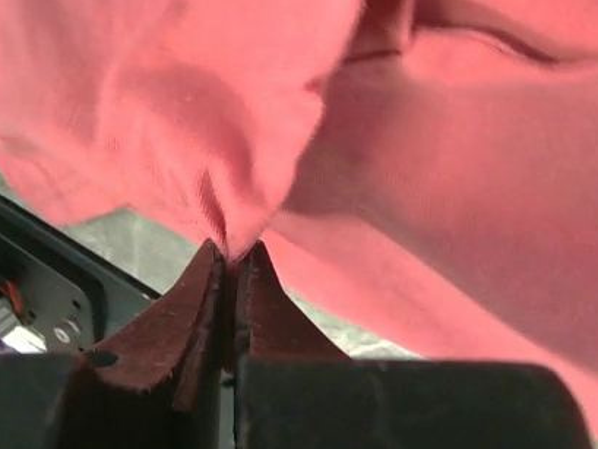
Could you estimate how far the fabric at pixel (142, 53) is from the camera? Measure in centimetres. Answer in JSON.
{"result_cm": 16.0}
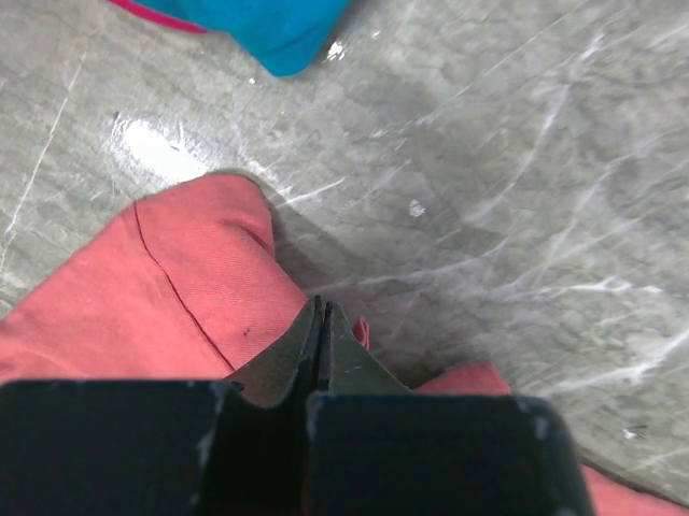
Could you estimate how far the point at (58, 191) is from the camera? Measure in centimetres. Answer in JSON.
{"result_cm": 17.9}
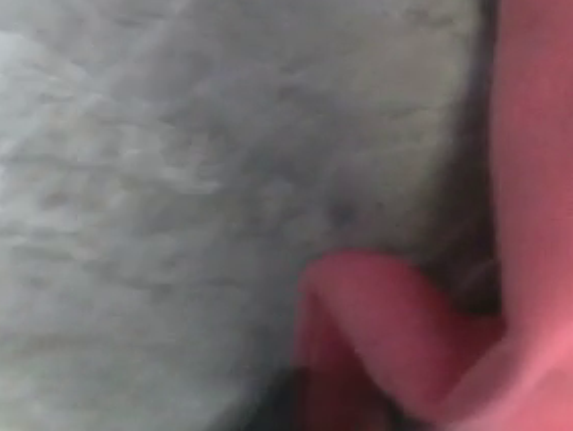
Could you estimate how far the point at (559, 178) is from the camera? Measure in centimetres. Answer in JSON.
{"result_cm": 11.5}
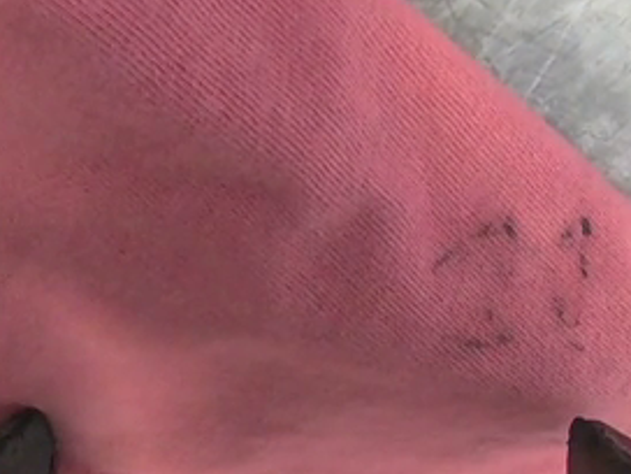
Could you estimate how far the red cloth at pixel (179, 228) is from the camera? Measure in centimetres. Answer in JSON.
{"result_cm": 12.5}
